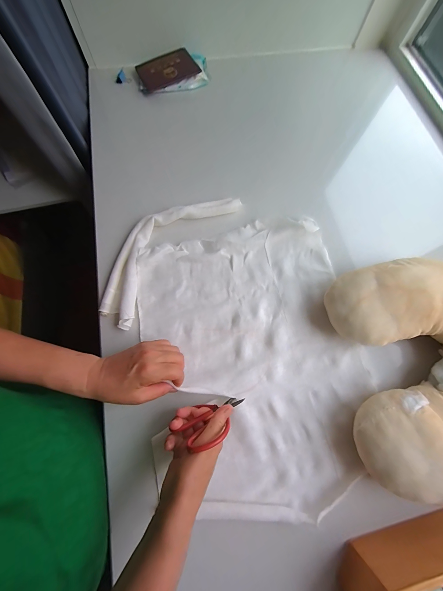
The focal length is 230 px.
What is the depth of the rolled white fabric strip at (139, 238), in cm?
43.8
